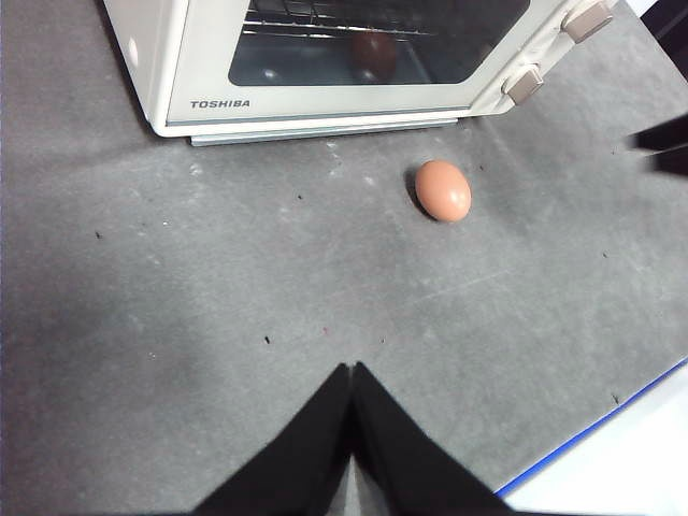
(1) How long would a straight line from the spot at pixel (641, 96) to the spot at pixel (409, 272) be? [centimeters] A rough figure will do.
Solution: roughly 60 centimeters
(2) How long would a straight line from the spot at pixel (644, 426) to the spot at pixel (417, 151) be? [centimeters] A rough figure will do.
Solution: roughly 33 centimeters
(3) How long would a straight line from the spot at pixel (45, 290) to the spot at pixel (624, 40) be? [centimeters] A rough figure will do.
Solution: roughly 94 centimeters
